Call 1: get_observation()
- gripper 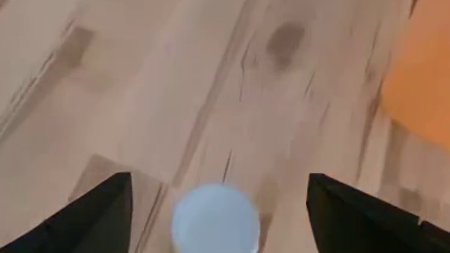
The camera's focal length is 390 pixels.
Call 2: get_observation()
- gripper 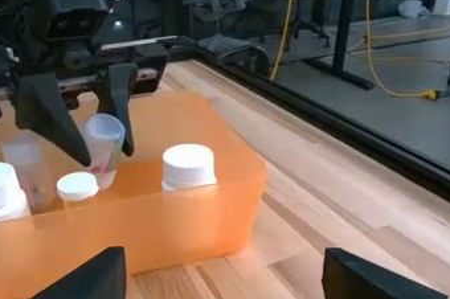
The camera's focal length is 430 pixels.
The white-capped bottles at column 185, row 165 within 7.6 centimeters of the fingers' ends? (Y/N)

N.

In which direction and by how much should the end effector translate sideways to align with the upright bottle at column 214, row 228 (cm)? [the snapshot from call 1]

0.3 centimeters left.

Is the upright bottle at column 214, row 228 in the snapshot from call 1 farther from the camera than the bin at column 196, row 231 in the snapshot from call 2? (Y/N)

N.

